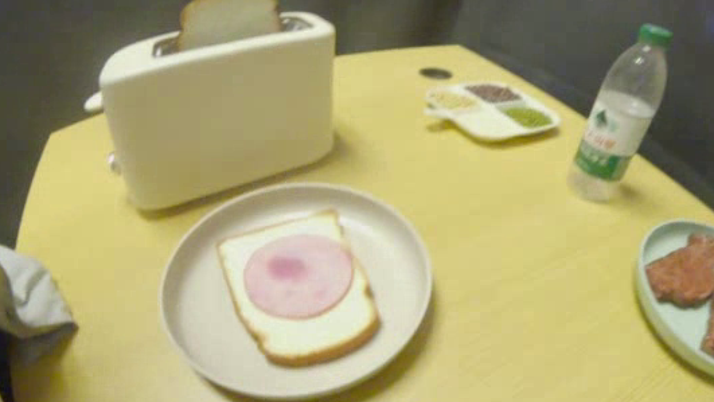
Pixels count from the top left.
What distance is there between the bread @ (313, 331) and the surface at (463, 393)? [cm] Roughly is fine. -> Approximately 11cm.
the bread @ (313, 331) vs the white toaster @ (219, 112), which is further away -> That's the white toaster.
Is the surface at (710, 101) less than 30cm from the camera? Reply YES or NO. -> NO.
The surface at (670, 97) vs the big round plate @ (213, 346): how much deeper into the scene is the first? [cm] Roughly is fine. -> About 23cm.
